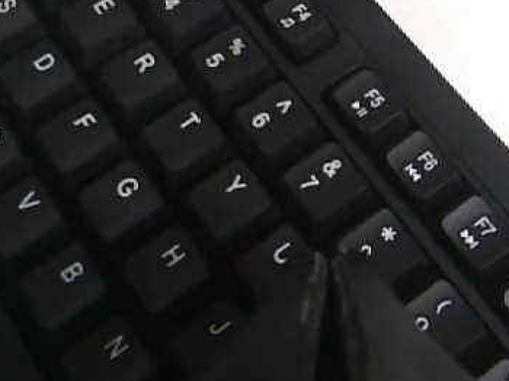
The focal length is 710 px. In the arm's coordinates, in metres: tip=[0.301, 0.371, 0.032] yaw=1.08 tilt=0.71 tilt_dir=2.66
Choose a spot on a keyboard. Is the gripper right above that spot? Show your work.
Keyboard: pixel (134, 96)
Spot straight below the gripper: (325, 350)
Error right in the picture ≈ -0.044 m
Error up in the picture ≈ 0.054 m
Picture right, in the arm's axes = (cos(yaw), sin(yaw)) = (cos(1.08), sin(1.08)) = (0.471, 0.882)
Picture up, in the arm's axes = (-sin(yaw), cos(yaw)) = (-0.882, 0.471)
Move = error right × picture right + error up × picture up = -0.044 × (0.471, 0.882) + 0.054 × (-0.882, 0.471) = (-0.068, -0.013) m
Target = tip + move = (0.301, 0.371) + (-0.068, -0.013) = (0.233, 0.358) m
Length of the move = √((-0.068)² + (-0.013)²) = 0.069 m
Lined up (within 0.02 m)? 0.069 ≥ 0.02, so no
